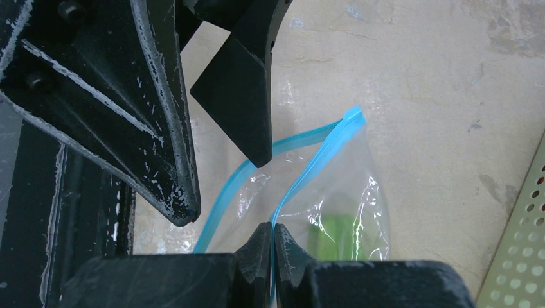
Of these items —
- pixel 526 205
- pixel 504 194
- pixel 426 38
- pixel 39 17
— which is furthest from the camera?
pixel 426 38

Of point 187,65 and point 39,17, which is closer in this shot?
point 39,17

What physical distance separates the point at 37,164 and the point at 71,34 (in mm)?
267

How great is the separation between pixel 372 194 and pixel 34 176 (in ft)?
1.154

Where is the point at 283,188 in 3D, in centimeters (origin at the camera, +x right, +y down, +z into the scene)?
(0.6, 3.2, 29.0)

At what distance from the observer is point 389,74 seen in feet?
1.034

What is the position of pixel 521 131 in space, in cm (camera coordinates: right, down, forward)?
(26.6, -2.9, 30.0)

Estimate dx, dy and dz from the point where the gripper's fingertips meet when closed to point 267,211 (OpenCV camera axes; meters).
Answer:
(-0.008, 0.019, 0.140)

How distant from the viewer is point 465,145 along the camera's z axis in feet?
0.976

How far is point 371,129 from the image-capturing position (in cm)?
30.2

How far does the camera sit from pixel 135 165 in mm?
106

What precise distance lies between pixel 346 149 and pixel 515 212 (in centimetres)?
17.7

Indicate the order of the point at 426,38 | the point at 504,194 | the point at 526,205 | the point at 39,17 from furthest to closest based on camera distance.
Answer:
1. the point at 426,38
2. the point at 504,194
3. the point at 526,205
4. the point at 39,17

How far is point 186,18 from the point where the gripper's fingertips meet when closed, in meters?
0.125

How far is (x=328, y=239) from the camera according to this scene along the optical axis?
27.6 centimetres

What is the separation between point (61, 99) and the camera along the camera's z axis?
10.4 cm

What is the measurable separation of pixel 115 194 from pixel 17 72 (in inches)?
8.65

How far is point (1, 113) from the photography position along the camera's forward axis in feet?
0.985

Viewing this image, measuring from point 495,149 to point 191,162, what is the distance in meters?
0.329

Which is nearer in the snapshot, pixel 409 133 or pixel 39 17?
pixel 39 17

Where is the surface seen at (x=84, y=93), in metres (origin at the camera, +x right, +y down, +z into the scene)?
(-0.072, -0.024, 0.102)

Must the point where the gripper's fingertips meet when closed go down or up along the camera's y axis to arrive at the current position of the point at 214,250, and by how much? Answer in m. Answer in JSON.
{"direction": "down", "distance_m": 0.058}

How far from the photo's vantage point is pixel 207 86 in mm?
193

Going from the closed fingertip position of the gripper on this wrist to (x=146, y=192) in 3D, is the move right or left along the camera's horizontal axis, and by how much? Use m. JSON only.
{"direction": "left", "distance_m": 0.048}

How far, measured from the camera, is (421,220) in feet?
0.926

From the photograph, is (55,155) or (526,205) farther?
(55,155)

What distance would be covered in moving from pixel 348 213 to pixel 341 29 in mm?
213
